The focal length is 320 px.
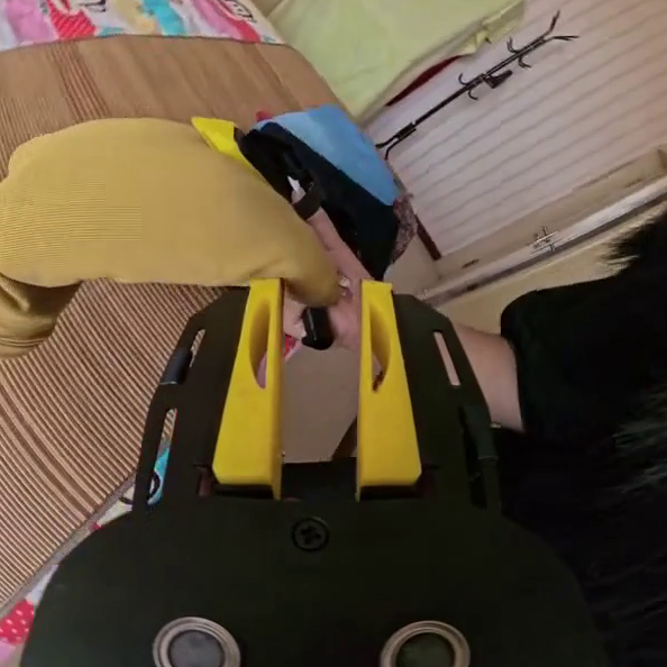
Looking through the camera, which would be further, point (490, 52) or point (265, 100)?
point (490, 52)

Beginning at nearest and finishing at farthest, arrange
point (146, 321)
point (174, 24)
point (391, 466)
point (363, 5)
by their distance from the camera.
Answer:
point (391, 466) < point (146, 321) < point (174, 24) < point (363, 5)

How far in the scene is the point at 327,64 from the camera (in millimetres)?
1453

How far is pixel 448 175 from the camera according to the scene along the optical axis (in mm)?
1959

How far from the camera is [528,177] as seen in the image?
5.704 ft

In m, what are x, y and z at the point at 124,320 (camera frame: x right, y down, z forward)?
(-0.271, -0.010, 0.358)

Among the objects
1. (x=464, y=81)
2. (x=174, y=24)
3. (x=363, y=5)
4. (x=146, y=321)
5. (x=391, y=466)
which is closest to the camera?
(x=391, y=466)

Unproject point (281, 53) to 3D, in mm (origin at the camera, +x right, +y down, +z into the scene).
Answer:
(-179, -955, 805)

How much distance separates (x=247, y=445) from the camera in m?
0.071

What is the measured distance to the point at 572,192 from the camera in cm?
166.9

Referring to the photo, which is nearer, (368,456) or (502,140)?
(368,456)

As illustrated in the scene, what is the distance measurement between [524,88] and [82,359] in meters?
2.412

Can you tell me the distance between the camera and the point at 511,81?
4.535 ft

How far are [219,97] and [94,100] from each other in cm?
30.3

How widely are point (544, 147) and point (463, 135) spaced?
1.838ft

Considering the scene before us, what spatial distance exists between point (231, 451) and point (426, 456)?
45mm

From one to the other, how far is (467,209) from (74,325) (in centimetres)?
235.5

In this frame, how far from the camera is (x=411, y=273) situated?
2.266m

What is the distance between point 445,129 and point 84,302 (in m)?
2.215

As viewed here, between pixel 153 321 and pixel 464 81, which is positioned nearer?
pixel 153 321

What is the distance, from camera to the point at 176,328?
41.1 centimetres

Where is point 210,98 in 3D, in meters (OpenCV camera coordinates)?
(-0.280, -0.522, 0.552)

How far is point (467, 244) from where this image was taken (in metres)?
2.255
